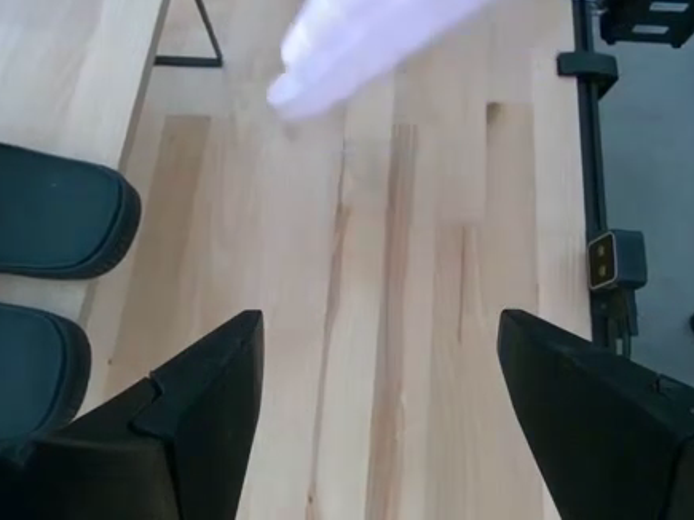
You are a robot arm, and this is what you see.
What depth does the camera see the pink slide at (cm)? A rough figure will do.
Roughly 25 cm from the viewpoint.
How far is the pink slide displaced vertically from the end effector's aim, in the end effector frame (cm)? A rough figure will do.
Go 7 cm up.
